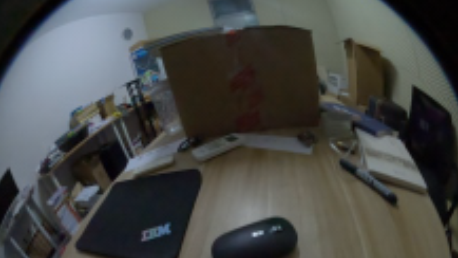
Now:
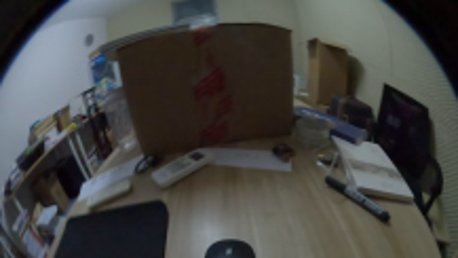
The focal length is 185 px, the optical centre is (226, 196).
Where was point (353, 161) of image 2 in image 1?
[370, 150]
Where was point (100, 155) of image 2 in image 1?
[144, 142]
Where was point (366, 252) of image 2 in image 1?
[367, 226]
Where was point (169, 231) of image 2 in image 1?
[200, 192]
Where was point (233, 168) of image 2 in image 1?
[261, 149]
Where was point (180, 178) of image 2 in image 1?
[215, 155]
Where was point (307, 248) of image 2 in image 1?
[311, 213]
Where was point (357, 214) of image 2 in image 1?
[365, 193]
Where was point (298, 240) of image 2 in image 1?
[305, 205]
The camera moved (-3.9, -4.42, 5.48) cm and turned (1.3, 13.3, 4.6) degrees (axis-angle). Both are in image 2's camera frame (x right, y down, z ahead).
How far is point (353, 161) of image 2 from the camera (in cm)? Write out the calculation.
In image 1: (370, 150)
Lens distortion: too large to triangulate
Estimated depth ≈ 32.1 cm
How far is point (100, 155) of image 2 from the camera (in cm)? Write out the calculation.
In image 1: (144, 142)
Lens distortion: too large to triangulate
Estimated depth ≈ 216.7 cm
